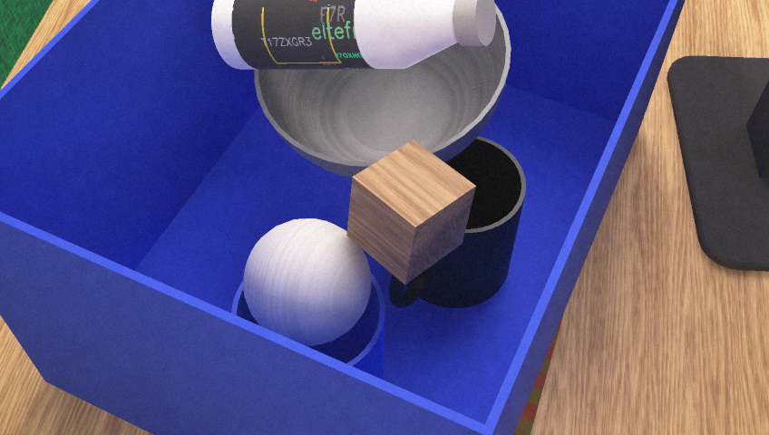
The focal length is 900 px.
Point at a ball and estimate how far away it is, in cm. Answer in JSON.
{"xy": [306, 281], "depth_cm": 47.4}
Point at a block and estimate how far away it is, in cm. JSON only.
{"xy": [409, 210], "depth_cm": 45.4}
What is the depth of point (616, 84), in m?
0.72
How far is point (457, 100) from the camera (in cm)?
61.1
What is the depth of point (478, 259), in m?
0.59
